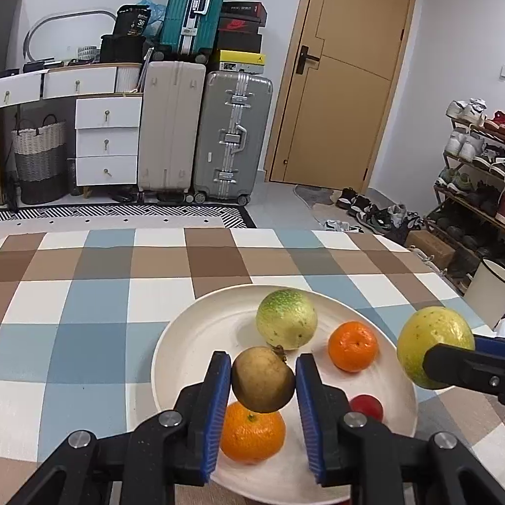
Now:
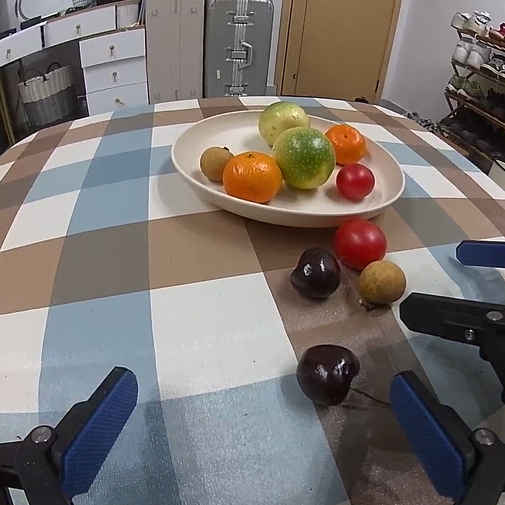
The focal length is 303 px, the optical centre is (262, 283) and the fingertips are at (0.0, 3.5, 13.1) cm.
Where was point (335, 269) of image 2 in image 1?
out of view
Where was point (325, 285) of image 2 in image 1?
out of view
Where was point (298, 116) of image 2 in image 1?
[306, 319]
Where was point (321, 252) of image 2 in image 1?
out of view
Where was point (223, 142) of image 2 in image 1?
[214, 331]
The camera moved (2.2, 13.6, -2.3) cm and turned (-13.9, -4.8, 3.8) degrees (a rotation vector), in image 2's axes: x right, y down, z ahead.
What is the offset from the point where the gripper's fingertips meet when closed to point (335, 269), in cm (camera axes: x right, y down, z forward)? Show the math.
Match in image 1: out of view, so can't triangulate
Estimated depth ≈ 17.8 cm
Right of the camera = (x - centre x) × depth / focal length = (335 - 262) × 17.8 / 303 = 4.3 cm
Down from the camera = (y - centre y) × depth / focal length = (269 - 283) × 17.8 / 303 = -0.8 cm
From the fingertips = (right, down, depth) - fingertips = (4.3, -0.8, 17.8) - (0.0, 3.5, 13.1) = (4.3, -4.3, 4.7) cm
Would closing now pinch that exact spot? no
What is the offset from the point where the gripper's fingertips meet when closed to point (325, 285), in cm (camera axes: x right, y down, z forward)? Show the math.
Match in image 1: out of view, so can't triangulate
Estimated depth ≈ 17.6 cm
Right of the camera = (x - centre x) × depth / focal length = (325 - 262) × 17.6 / 303 = 3.7 cm
Down from the camera = (y - centre y) × depth / focal length = (285 - 283) × 17.6 / 303 = 0.1 cm
From the fingertips = (right, down, depth) - fingertips = (3.7, 0.1, 17.6) - (0.0, 3.5, 13.1) = (3.7, -3.4, 4.5) cm
Would closing now pinch that exact spot? no
